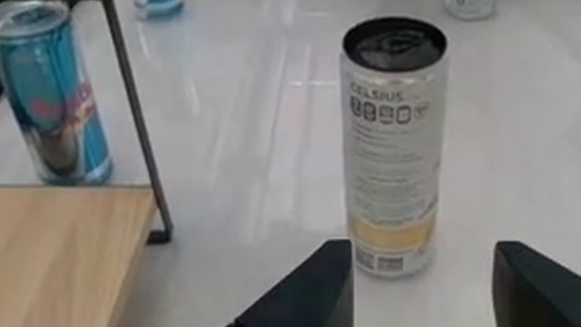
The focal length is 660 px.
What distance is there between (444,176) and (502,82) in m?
0.145

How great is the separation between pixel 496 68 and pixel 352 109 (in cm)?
31.1

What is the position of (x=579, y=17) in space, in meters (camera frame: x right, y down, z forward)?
(0.308, -0.156, 0.673)

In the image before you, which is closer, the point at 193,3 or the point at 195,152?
the point at 195,152

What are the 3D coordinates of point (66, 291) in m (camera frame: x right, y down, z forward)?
(-0.120, 0.069, 0.373)

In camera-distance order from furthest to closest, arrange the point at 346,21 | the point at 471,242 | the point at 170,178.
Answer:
the point at 346,21, the point at 170,178, the point at 471,242

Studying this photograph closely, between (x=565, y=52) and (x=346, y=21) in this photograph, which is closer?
(x=565, y=52)

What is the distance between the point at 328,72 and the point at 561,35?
0.245m

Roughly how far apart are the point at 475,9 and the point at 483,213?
29.0 centimetres

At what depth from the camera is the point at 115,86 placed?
0.617 metres

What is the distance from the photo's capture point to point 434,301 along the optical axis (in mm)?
406

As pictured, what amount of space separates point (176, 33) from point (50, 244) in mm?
341

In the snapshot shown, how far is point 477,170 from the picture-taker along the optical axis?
0.497 m

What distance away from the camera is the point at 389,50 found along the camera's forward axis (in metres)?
0.336

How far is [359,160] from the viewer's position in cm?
36.6

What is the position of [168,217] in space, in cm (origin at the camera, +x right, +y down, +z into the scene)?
(-8.0, 3.6, 45.6)

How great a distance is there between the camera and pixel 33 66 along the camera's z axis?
0.435 m

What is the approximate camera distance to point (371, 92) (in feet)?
1.083

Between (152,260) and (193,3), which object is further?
(193,3)

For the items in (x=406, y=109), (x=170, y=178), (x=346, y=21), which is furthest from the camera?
(x=346, y=21)

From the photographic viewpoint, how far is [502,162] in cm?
50.4

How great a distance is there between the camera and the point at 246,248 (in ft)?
1.490
